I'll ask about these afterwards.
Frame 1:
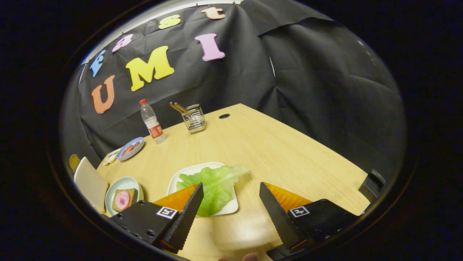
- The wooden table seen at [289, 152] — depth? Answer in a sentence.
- Along the camera's viewing axis, the wooden table seen at [289, 152] is 24.4 cm out.
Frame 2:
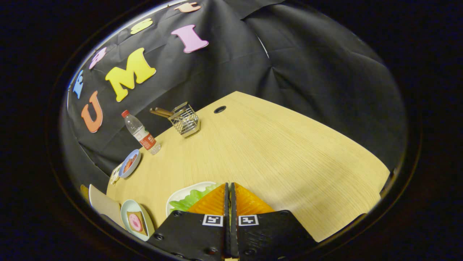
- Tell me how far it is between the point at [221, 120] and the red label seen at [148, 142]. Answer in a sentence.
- The Euclidean distance from the point at [221, 120] to the red label seen at [148, 142] measures 31.0 cm.
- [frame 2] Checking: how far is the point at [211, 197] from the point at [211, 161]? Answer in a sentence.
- From the point at [211, 197] to the point at [211, 161] it is 15.1 cm.
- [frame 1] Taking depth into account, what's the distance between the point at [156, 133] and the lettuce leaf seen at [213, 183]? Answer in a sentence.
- From the point at [156, 133] to the lettuce leaf seen at [213, 183] it is 41.4 cm.
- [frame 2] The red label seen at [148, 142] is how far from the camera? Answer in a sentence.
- The red label seen at [148, 142] appears at a camera distance of 36.7 cm.
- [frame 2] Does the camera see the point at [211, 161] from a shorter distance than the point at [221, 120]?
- Yes
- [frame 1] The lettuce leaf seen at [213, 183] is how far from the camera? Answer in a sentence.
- As far as I can tell, the lettuce leaf seen at [213, 183] is 18.3 cm from the camera.
